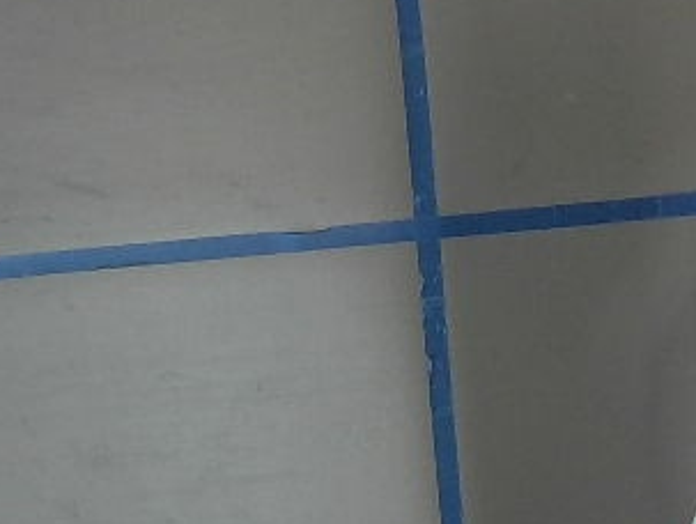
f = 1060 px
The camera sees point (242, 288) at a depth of 46.0 cm.
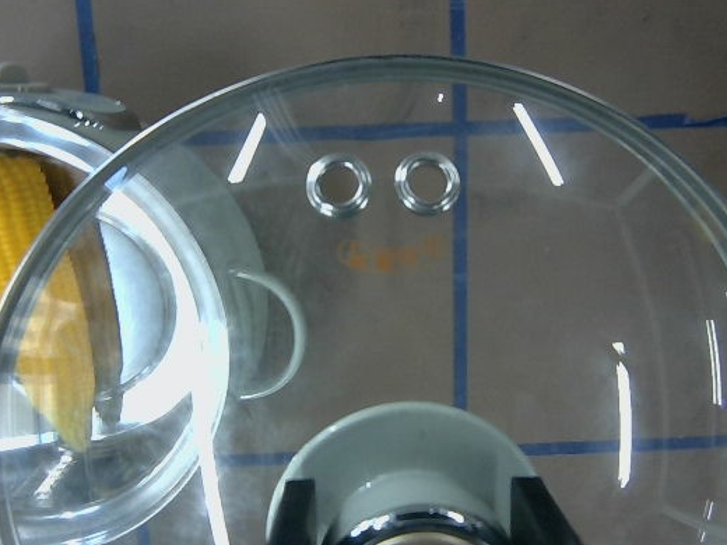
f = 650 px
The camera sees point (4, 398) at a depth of 18.9 cm.
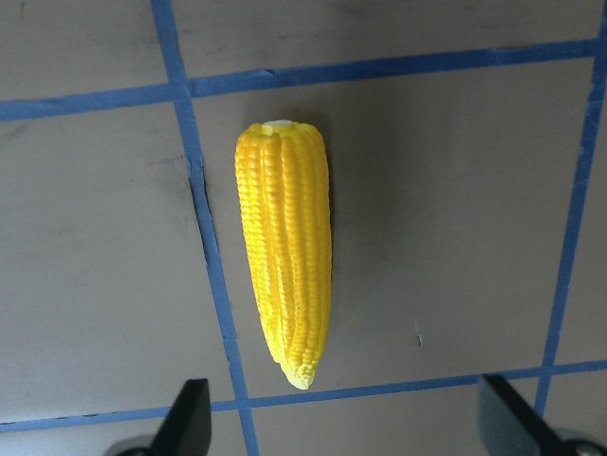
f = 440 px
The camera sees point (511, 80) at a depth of 24.9 cm.
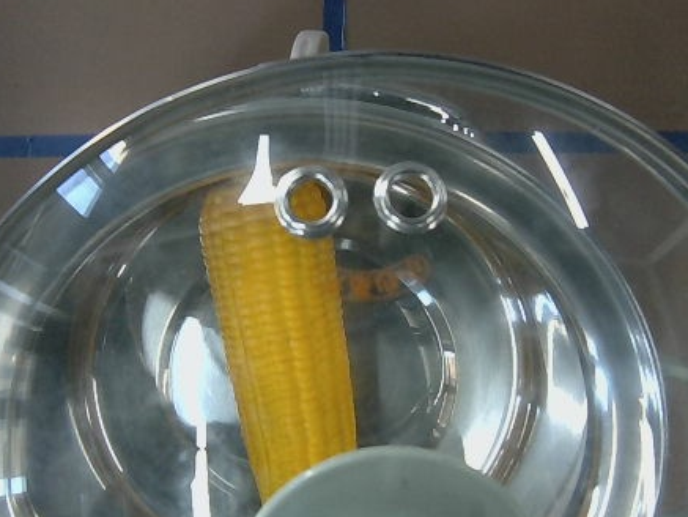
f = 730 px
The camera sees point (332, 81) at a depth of 20.3 cm.
